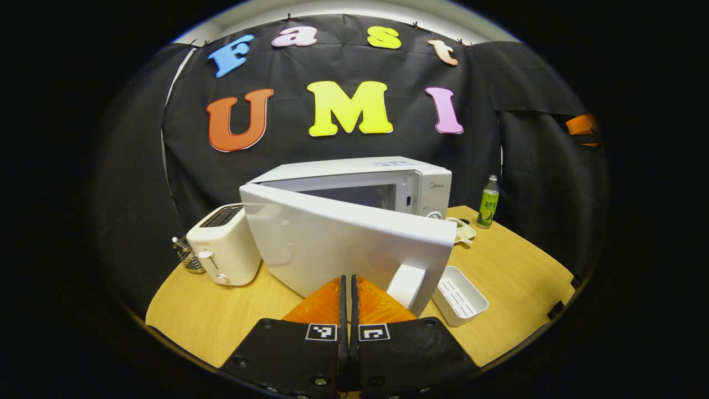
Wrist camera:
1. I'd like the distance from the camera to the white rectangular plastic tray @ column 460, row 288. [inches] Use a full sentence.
Along the camera's viewing axis, the white rectangular plastic tray @ column 460, row 288 is 10.4in out.
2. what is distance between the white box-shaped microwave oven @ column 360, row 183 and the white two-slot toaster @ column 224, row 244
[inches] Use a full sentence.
Going straight from the white box-shaped microwave oven @ column 360, row 183 to the white two-slot toaster @ column 224, row 244 covers 11.2in.
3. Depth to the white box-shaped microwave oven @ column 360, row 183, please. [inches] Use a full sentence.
The camera sees the white box-shaped microwave oven @ column 360, row 183 at a depth of 11.9in.
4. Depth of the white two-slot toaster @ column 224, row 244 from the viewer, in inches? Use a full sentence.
The picture puts the white two-slot toaster @ column 224, row 244 at a depth of 10.1in.
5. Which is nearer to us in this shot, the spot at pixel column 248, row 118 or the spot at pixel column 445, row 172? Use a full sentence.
When the spot at pixel column 248, row 118 and the spot at pixel column 445, row 172 are compared by distance to the camera, the closer is the spot at pixel column 445, row 172.
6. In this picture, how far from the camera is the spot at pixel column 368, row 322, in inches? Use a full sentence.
The spot at pixel column 368, row 322 appears at a camera distance of 2.9in.
